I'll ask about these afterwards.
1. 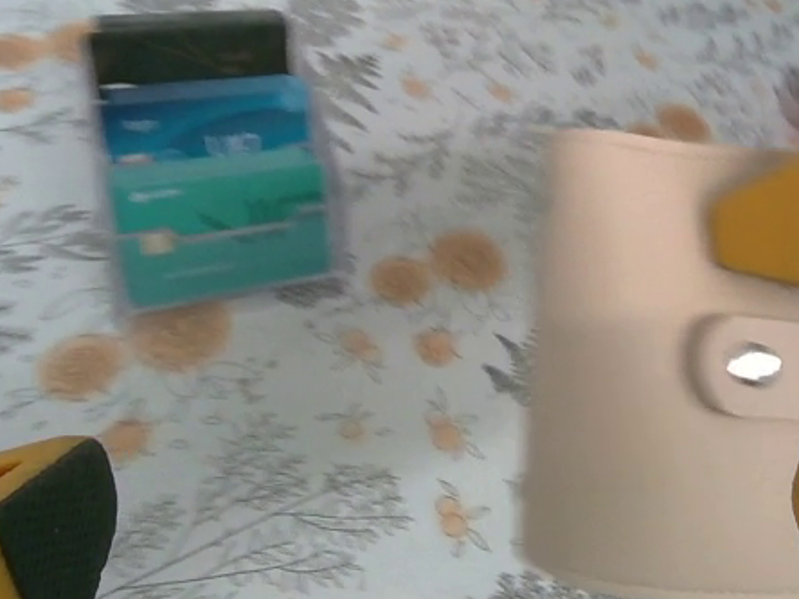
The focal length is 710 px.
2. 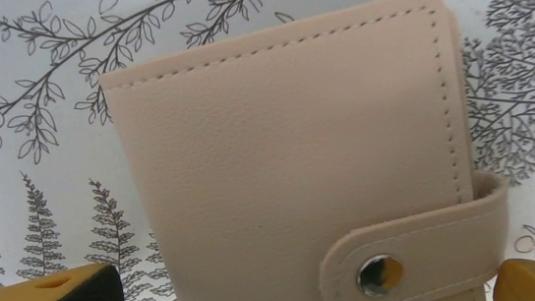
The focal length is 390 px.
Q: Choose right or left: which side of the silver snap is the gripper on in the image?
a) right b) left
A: b) left
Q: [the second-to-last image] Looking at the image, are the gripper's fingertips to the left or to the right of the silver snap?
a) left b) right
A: a) left
